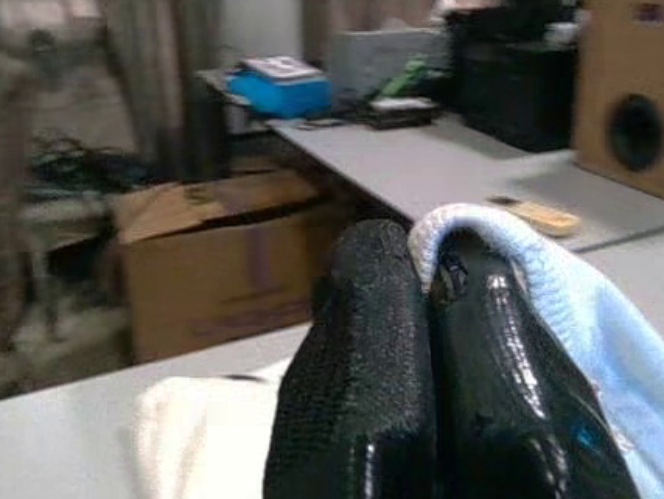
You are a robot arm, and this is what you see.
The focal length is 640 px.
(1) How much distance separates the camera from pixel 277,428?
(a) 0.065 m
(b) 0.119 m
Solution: (a) 0.065 m
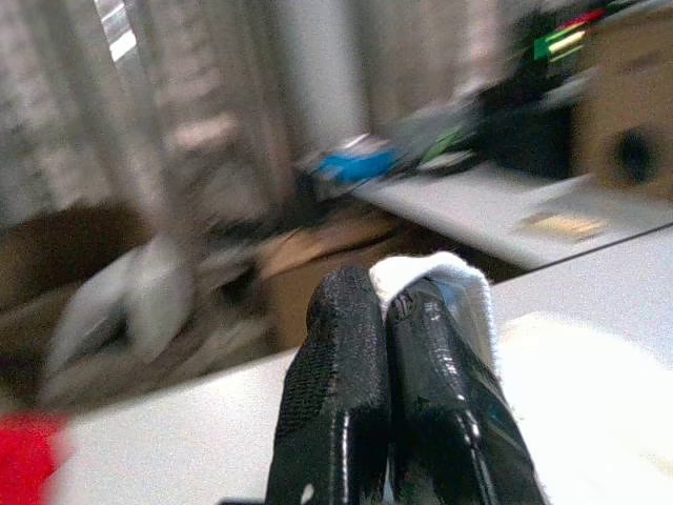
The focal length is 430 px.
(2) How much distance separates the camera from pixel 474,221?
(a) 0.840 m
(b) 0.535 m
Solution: (a) 0.840 m
